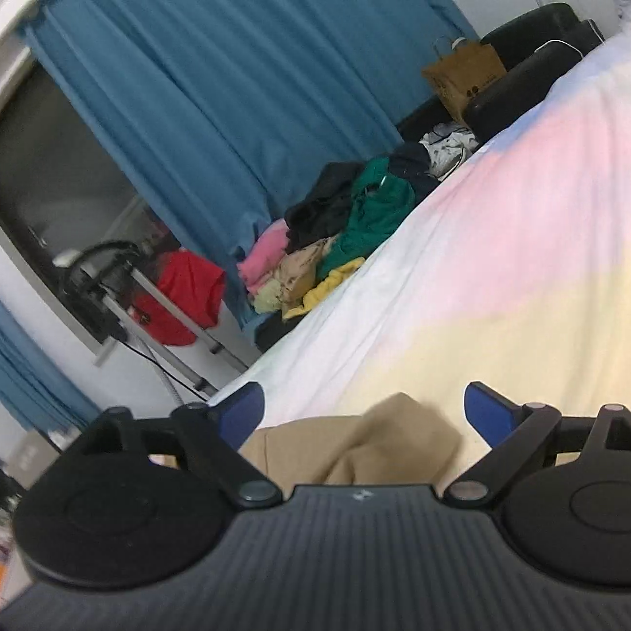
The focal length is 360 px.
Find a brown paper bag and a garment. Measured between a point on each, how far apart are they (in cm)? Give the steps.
Brown paper bag: pixel (456, 77), depth ≈ 112.7 cm
Garment: pixel (383, 198), depth ≈ 106.5 cm
Gap in the image plane ≈ 59.3 cm
Depth gap = 112.7 - 106.5 = 6.2 cm
Straight-line distance = √(gap in the image plane² + depth gap²) = √(59.3² + 6.2²) = 59.6 cm
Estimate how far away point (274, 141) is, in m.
1.310
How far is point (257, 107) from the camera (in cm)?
124.9
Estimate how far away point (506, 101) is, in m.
0.770
